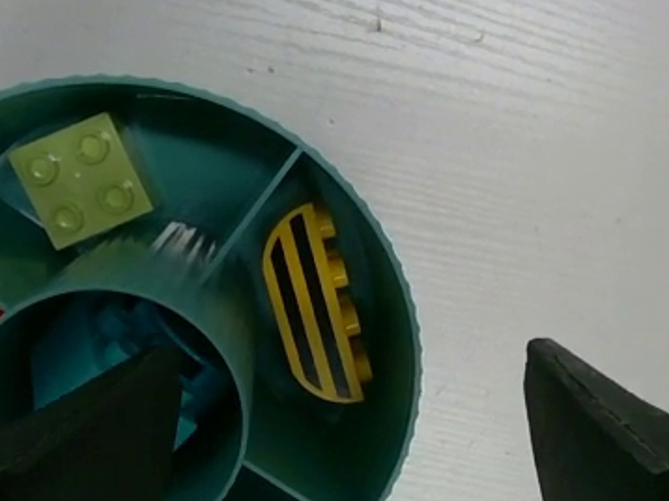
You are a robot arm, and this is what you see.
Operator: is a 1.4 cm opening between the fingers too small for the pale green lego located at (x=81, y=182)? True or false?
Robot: True
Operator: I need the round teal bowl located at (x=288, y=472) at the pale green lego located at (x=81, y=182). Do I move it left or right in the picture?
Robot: Left
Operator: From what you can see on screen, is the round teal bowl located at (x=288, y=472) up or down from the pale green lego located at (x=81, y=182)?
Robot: Down
